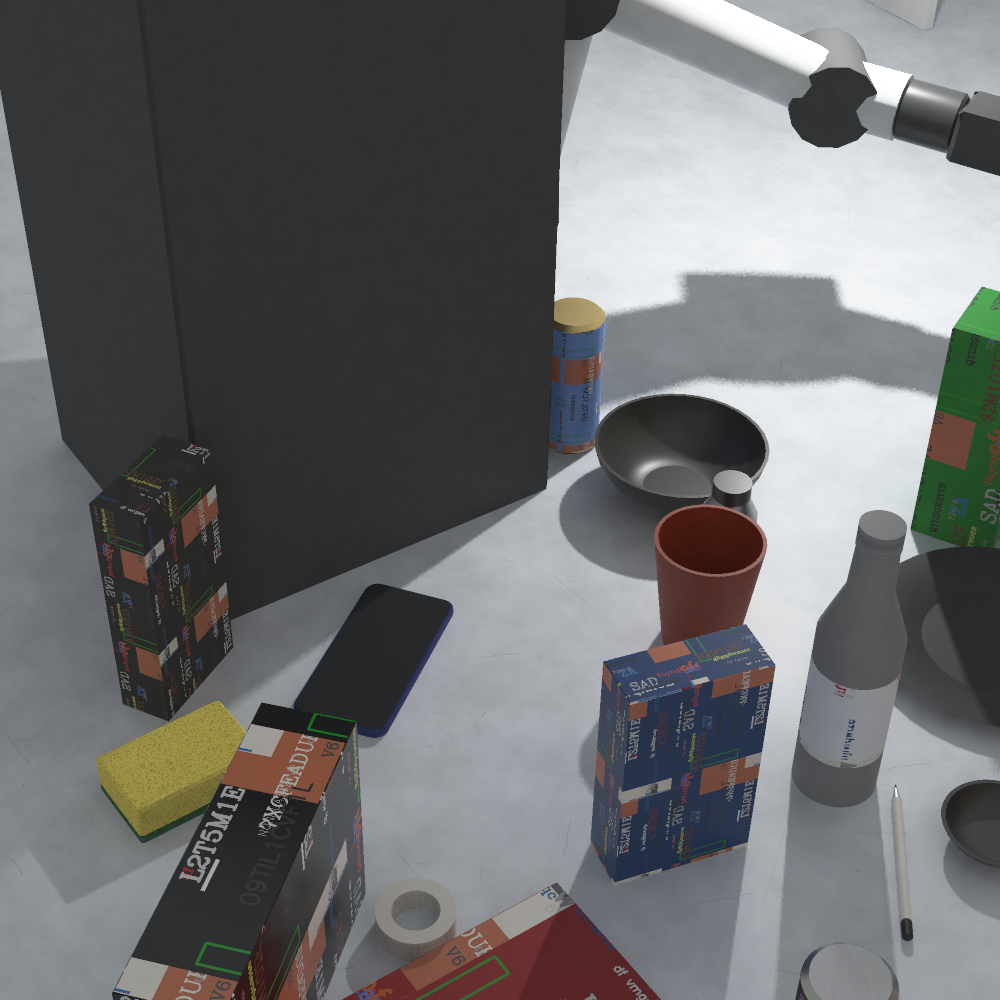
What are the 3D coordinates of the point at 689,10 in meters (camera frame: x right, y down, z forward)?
(0.158, -0.409, 1.446)

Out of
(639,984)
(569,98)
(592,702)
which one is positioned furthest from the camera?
(569,98)

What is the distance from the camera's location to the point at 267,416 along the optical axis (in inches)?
49.80

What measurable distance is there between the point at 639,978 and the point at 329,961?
0.194 meters

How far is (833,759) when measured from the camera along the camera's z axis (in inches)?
46.65

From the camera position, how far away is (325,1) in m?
1.107

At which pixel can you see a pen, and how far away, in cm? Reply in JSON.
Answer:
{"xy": [901, 867], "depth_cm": 116.2}

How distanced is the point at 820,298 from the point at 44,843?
3.123ft

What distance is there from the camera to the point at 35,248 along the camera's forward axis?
1398 mm

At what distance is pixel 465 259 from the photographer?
129.5cm

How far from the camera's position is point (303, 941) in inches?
39.80

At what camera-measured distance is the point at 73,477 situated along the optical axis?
4.901 ft

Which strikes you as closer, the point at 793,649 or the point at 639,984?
the point at 639,984

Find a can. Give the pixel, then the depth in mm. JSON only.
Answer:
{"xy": [576, 374], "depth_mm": 1473}

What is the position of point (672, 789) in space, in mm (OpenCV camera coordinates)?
(111, 186, 1115)

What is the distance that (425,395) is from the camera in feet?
4.419

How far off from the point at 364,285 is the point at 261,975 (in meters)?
0.520

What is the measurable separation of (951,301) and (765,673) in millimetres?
784

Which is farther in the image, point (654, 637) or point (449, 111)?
point (654, 637)
